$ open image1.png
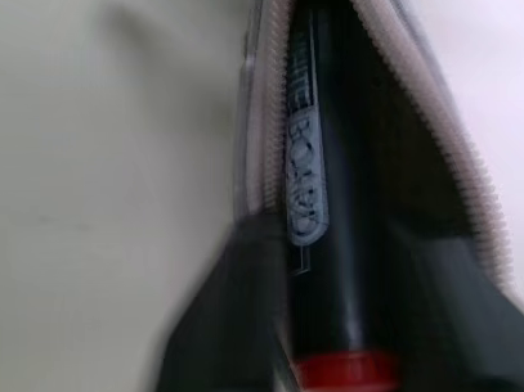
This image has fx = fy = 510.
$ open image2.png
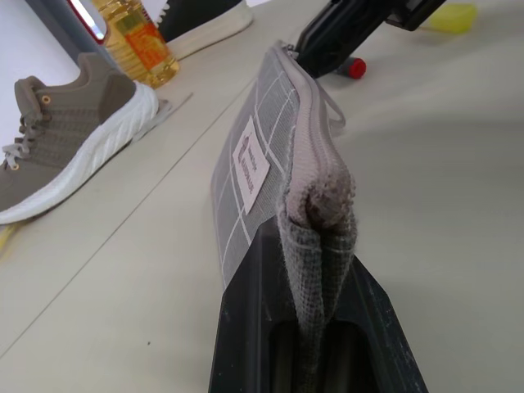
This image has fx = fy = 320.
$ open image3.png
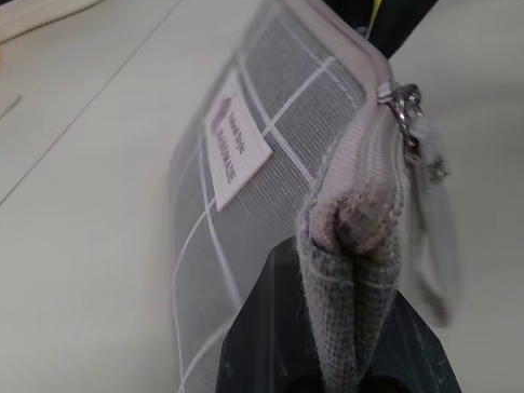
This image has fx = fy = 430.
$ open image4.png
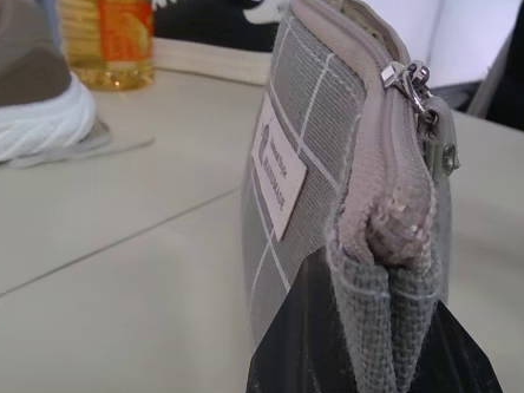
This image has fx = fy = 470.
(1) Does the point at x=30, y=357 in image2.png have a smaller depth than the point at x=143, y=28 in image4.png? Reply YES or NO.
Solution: YES
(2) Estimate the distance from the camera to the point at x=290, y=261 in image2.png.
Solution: 6.0 centimeters
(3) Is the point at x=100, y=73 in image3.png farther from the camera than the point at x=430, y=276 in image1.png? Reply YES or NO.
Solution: YES
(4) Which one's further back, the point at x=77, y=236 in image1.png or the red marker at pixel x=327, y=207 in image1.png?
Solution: the point at x=77, y=236 in image1.png
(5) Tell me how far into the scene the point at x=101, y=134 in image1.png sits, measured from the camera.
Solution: 13.6 centimeters
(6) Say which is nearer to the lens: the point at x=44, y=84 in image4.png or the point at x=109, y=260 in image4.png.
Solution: the point at x=109, y=260 in image4.png
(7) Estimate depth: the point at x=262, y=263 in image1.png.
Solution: 8.1 centimeters
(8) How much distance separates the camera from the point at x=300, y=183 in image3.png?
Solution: 11.7 centimeters
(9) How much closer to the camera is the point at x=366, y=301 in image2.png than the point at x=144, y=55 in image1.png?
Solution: 8.2 centimeters
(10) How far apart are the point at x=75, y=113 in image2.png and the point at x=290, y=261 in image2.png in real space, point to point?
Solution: 40.8 centimeters
